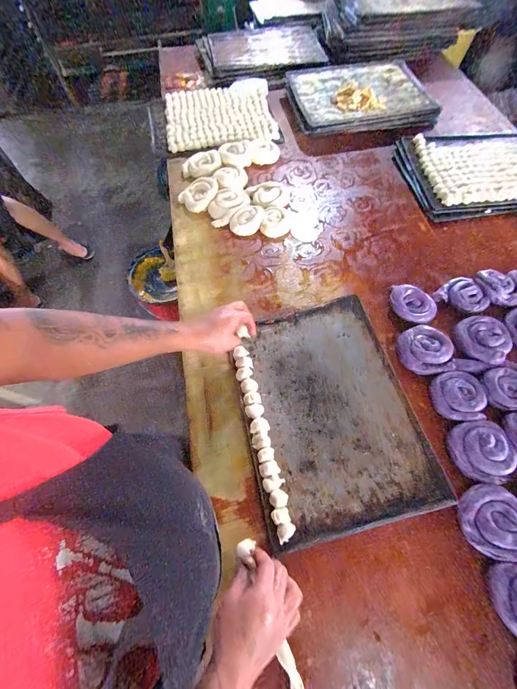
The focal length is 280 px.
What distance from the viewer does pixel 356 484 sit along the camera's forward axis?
50.5 centimetres

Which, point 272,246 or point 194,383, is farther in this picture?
point 272,246

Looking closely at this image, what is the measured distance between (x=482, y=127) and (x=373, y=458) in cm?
125.7

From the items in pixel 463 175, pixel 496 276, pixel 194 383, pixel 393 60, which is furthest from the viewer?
pixel 393 60

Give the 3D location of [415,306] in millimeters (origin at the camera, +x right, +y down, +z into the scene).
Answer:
(369, -90, 669)

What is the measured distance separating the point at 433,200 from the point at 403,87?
54.5 centimetres

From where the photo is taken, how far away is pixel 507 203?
2.667 ft

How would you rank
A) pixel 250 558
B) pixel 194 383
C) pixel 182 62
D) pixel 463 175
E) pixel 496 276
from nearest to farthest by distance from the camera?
pixel 250 558
pixel 194 383
pixel 496 276
pixel 463 175
pixel 182 62

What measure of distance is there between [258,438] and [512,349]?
58.6 centimetres

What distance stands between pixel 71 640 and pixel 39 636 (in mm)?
24

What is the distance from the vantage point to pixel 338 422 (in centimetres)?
54.7

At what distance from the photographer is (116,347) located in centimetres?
43.4

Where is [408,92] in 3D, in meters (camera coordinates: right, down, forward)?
(0.539, -0.906, 1.022)

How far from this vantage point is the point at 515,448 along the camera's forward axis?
52.1 centimetres

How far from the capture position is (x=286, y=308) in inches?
26.96

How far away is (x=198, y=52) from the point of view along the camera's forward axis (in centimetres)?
123.6

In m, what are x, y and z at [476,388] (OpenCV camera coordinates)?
(0.453, 0.091, 0.590)

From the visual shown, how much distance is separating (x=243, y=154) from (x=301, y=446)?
0.910 metres

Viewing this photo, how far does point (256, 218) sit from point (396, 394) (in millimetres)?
579

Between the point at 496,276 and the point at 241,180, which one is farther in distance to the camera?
the point at 241,180

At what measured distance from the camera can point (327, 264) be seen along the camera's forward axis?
76.4 centimetres

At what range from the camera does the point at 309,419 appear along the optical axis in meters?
0.558
